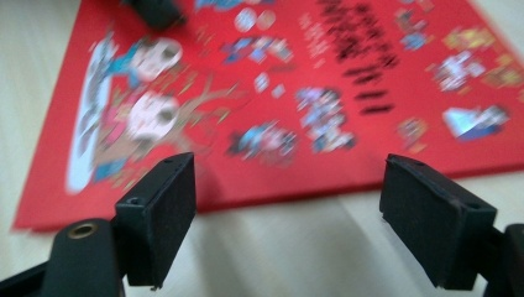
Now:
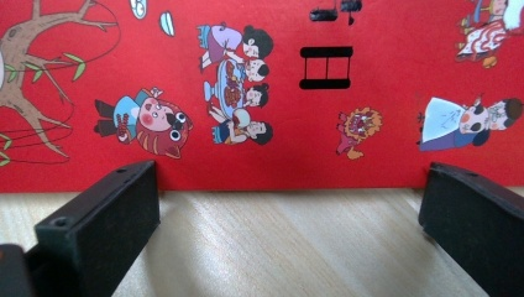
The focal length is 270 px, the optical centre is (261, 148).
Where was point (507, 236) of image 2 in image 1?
on the gripper
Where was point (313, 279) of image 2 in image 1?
out of view
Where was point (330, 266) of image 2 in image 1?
out of view
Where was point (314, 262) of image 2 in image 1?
out of view
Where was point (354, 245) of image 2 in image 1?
out of view
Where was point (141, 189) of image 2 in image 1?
on the gripper
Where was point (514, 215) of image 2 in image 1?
on the gripper
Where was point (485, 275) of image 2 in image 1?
on the gripper
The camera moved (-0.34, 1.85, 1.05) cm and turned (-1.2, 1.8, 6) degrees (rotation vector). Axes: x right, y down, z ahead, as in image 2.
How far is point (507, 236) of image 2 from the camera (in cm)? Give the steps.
In image 1: it moves with the camera, so can't triangulate
Depth ≈ 5.7 cm
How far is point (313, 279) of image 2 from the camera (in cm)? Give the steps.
In image 1: out of view, so can't triangulate
Depth ≈ 8.6 cm
